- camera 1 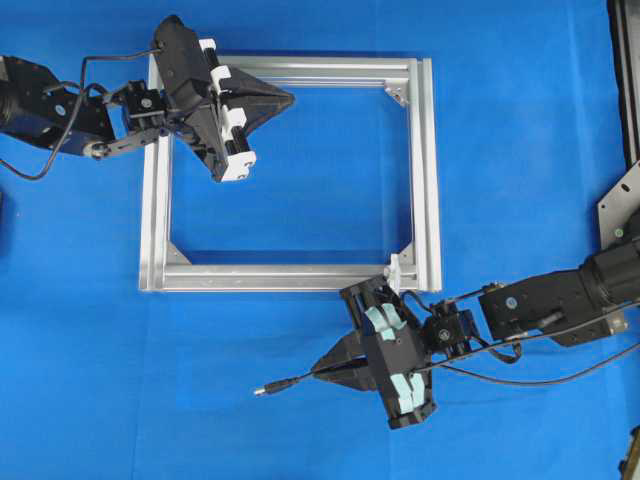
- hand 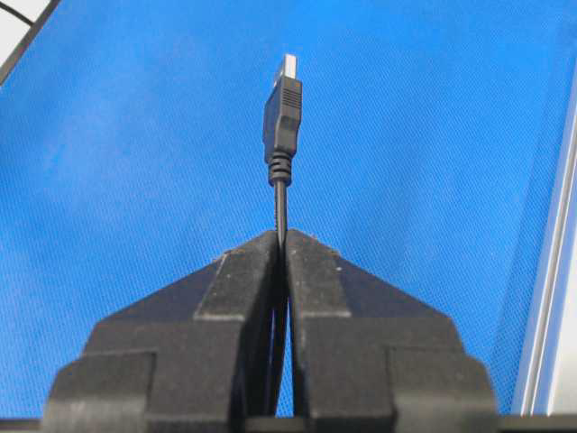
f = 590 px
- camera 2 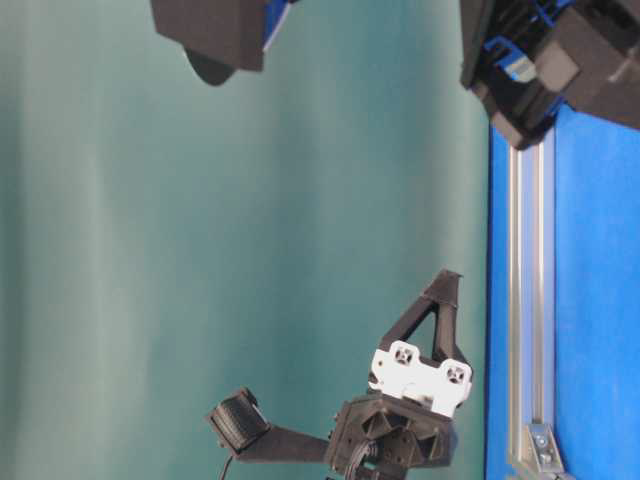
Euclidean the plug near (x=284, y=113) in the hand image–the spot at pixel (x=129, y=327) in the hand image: 94 mm
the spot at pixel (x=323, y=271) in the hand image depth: 93 mm
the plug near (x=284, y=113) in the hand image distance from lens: 149 mm
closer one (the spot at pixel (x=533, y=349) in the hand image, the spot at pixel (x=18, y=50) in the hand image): the spot at pixel (x=533, y=349) in the hand image
